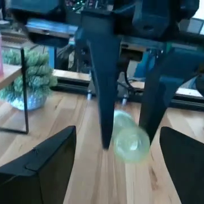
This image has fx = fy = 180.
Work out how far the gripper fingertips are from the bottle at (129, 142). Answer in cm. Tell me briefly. Close to 1.7 centimeters.
